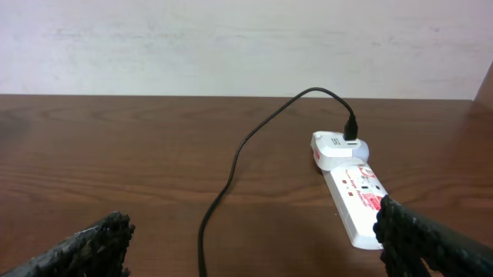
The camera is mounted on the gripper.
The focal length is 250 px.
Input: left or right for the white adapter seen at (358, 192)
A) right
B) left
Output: A)
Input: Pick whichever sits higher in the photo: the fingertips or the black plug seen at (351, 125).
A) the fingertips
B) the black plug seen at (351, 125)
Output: B)
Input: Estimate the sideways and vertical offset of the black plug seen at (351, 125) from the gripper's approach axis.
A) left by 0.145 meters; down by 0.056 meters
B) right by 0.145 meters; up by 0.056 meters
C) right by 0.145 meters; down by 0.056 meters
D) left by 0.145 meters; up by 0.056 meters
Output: C)
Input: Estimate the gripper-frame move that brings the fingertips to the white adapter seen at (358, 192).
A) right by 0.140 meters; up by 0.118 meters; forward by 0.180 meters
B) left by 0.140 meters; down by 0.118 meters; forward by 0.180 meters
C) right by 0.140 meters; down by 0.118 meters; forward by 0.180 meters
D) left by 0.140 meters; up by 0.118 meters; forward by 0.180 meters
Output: C)
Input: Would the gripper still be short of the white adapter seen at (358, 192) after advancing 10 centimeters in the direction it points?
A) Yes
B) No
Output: A)
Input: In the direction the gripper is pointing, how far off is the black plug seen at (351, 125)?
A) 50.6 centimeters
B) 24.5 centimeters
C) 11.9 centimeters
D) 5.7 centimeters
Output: B)
